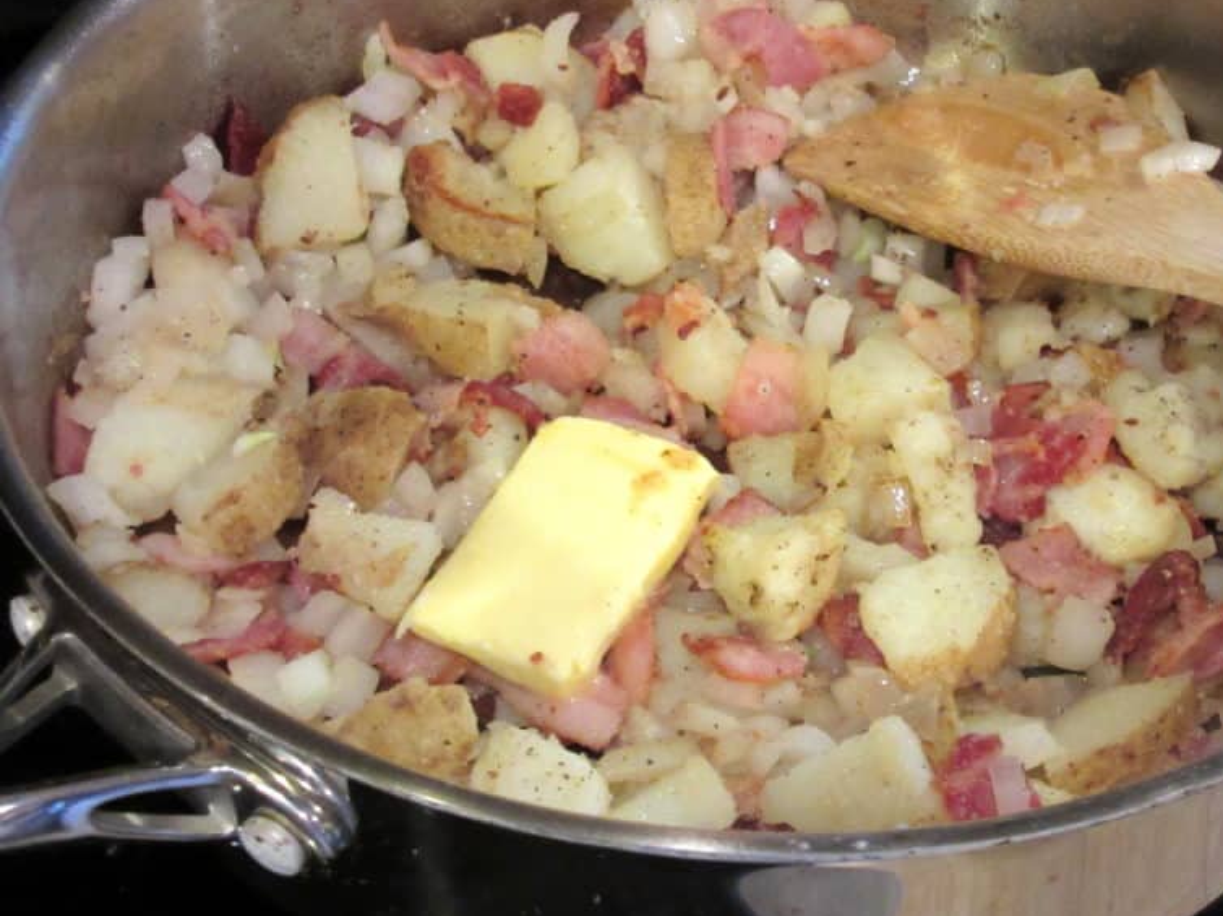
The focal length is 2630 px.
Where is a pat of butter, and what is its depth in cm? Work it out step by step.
Pixel: (563, 553)
Opposite edges: (464, 654), (673, 445)
Apparent size = sqrt((673 - 464)^2 + (654 - 445)^2) = 296 px
True size: about 5.5 cm
Depth = focal length * true size / apparent size = 2630 * 5.5 / 296 = 48.9 cm
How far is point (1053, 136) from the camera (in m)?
0.56
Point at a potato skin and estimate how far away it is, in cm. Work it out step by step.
Pixel: (472, 211)
Opposite edges: (406, 159), (545, 268)
Apparent size = sqrt((545 - 406)^2 + (268 - 159)^2) = 177 px
True size: about 3.8 cm
Depth = focal length * true size / apparent size = 2630 * 3.8 / 177 = 56.5 cm
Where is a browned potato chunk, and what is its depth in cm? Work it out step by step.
Pixel: (417, 728)
Opposite edges: (334, 727), (477, 736)
Apparent size = sqrt((477 - 334)^2 + (736 - 727)^2) = 143 px
True size: about 2.5 cm
Depth = focal length * true size / apparent size = 2630 * 2.5 / 143 = 46.0 cm
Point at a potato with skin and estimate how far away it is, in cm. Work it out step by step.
Pixel: (1120, 733)
Opposite edges: (1045, 775), (1194, 689)
Apparent size = sqrt((1194 - 1045)^2 + (775 - 689)^2) = 172 px
True size: about 3.2 cm
Depth = focal length * true size / apparent size = 2630 * 3.2 / 172 = 48.9 cm
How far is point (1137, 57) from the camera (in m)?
0.60
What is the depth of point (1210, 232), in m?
0.53
